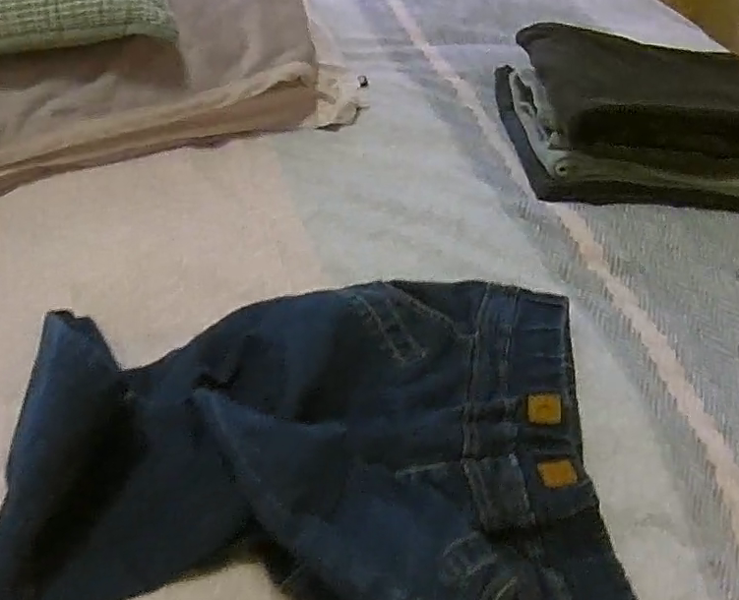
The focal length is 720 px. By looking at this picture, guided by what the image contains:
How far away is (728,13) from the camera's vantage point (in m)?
2.13

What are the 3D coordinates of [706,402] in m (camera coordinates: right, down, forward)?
(0.295, 0.074, 0.588)

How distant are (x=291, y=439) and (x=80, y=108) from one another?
1.812 ft

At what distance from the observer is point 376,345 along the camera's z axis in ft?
1.87

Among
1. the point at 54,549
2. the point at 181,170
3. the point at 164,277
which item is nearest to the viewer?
the point at 54,549

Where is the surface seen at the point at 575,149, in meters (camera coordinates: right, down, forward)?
(0.229, -0.175, 0.786)

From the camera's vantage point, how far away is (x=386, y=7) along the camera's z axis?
1.18 metres

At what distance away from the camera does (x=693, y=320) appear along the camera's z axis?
0.66m

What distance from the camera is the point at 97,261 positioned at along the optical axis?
721 mm

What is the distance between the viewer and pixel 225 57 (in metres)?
0.84

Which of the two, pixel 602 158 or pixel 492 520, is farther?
pixel 602 158

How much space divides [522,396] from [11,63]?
69.9cm

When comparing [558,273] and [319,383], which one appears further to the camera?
[558,273]

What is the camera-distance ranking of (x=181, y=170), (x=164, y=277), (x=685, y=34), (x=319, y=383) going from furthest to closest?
1. (x=685, y=34)
2. (x=181, y=170)
3. (x=164, y=277)
4. (x=319, y=383)

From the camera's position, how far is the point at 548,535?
18.09 inches

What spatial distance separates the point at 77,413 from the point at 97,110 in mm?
497

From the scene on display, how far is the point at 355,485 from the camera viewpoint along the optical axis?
480 mm

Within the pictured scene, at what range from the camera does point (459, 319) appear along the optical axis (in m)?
0.61

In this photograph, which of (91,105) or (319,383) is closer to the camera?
(319,383)

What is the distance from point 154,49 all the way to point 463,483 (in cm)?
63.0

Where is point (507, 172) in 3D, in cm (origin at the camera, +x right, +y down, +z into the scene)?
(15.9, -15.0, 82.9)

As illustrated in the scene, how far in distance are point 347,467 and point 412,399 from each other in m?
0.09

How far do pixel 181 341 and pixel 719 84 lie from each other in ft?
2.28
